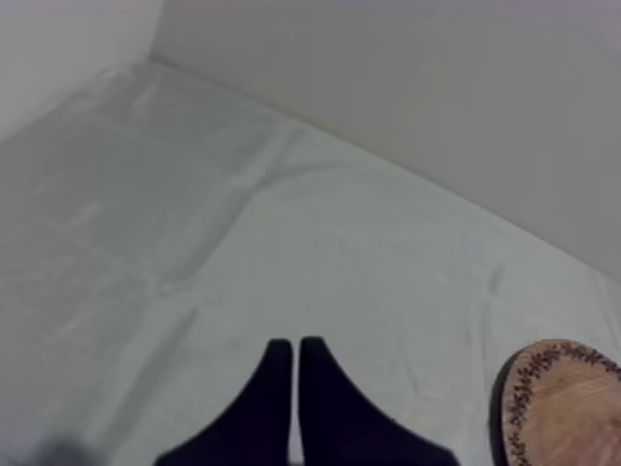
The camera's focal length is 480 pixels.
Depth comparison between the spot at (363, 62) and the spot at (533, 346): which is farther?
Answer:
The spot at (363, 62).
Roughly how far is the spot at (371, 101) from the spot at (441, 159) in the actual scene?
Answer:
12.9 centimeters.
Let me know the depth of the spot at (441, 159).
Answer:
65.7 centimeters.
